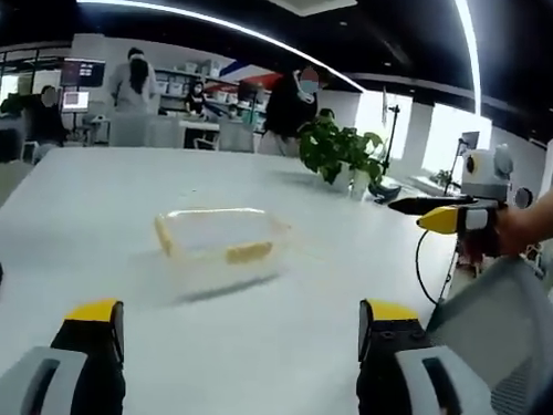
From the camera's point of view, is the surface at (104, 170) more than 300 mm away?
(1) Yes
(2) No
1

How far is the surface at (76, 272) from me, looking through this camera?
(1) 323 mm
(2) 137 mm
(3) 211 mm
3

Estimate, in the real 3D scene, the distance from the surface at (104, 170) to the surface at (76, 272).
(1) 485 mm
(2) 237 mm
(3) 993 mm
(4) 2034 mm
1

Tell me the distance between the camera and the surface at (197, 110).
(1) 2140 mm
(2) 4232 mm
2

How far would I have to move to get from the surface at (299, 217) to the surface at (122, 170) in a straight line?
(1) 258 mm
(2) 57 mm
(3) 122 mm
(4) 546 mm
4

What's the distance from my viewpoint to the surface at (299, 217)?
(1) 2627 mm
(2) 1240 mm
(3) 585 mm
3

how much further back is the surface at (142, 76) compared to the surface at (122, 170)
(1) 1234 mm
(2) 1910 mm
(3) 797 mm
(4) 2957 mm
1

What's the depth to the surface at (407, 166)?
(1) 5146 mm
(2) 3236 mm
1

